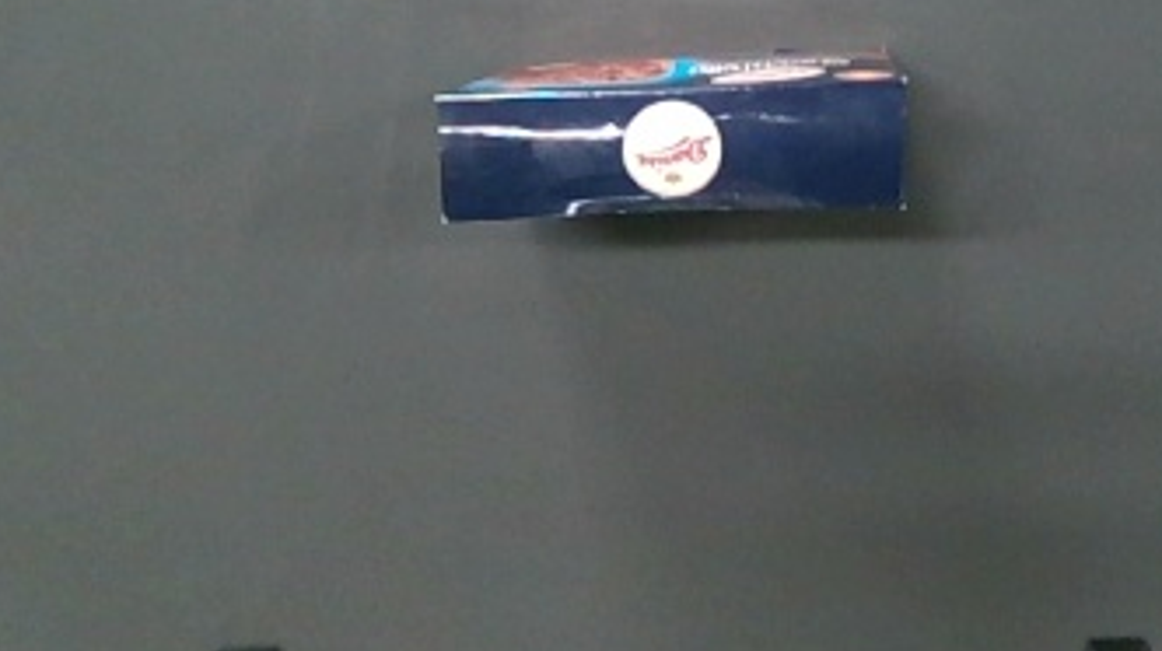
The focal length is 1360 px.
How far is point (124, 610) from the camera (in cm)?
60.3
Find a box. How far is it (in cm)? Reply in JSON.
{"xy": [673, 141], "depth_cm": 43.6}
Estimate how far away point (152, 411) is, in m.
0.588
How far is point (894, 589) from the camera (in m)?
0.593
